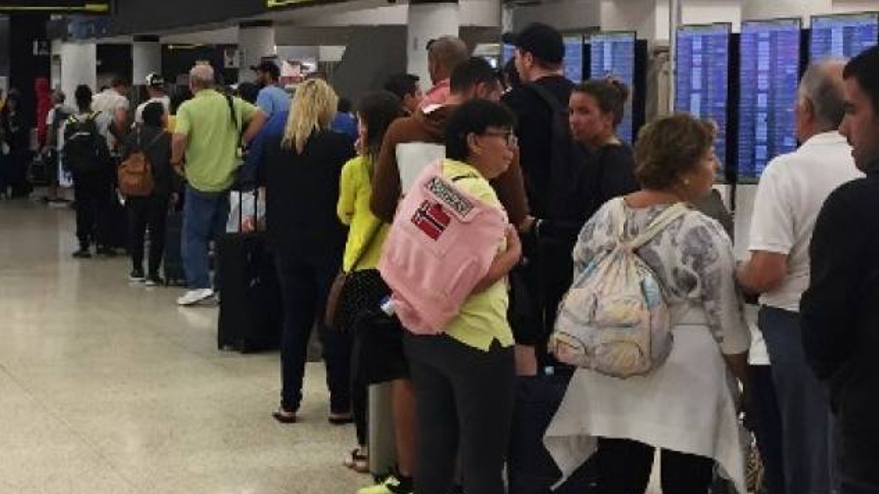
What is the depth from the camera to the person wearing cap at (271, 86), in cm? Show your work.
Opposite edges: (276, 58), (272, 114)
Physical size across the view ≈ 37.7 cm
Size in pixels = √((276 - 272)² + (114 - 58)²) = 56 px
Focal length ≈ 1630 px
Depth = focal length × physical size / size in pixels = 1630 × 37.7 / 56 = 1097.3 cm
